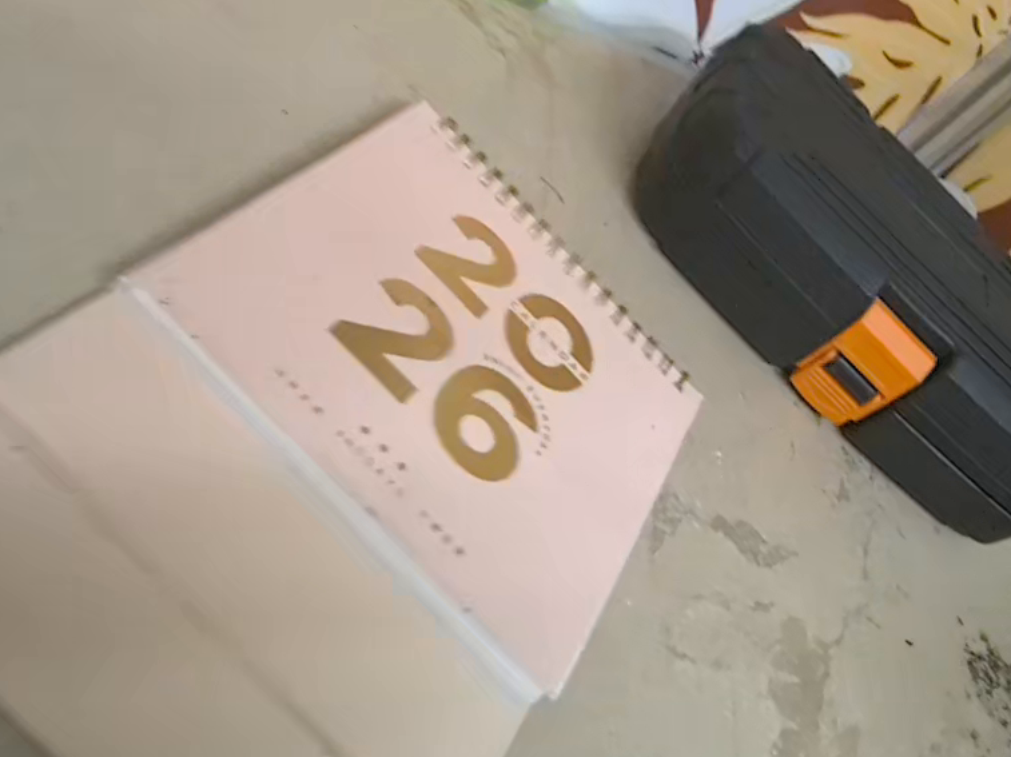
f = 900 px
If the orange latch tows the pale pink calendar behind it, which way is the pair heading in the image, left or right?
right
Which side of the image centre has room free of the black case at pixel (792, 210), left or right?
left
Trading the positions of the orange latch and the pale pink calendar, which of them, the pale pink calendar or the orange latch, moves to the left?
the orange latch
